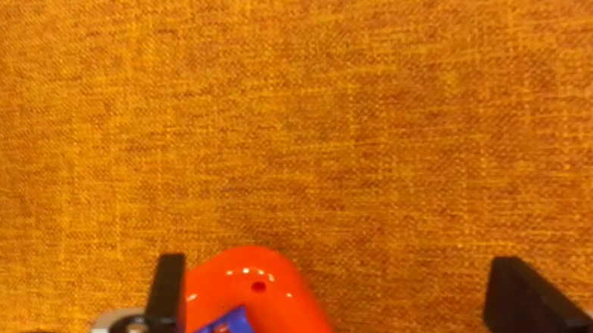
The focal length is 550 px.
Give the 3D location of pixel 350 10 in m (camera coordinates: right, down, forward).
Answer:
(0.018, -0.054, 0.199)

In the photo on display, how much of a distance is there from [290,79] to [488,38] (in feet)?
0.215

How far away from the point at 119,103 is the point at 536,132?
0.152 m

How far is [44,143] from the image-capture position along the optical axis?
9.06 inches

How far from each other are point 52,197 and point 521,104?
0.597 ft

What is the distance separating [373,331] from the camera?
19.0cm

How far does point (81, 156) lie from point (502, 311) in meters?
0.167

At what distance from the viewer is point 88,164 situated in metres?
0.224

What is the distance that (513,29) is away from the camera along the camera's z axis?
0.185 metres

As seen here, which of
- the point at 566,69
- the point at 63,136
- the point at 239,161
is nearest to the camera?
the point at 566,69

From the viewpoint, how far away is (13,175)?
0.769ft

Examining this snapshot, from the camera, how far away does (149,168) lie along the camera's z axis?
0.217 metres

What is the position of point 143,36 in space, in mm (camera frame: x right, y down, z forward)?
(-61, -52, 221)

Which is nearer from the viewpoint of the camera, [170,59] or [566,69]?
[566,69]

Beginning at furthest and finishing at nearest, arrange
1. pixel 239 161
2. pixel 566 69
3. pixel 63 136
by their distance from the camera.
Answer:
1. pixel 63 136
2. pixel 239 161
3. pixel 566 69

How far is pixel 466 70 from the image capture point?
188 mm

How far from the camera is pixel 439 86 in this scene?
0.190 metres

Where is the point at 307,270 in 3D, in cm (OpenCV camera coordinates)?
(0.4, 3.7, 19.7)

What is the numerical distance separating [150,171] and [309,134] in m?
0.066

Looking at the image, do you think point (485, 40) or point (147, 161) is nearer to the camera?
point (485, 40)

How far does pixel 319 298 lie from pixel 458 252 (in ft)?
0.160

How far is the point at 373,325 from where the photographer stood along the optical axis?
190 millimetres

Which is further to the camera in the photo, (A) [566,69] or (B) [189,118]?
(B) [189,118]
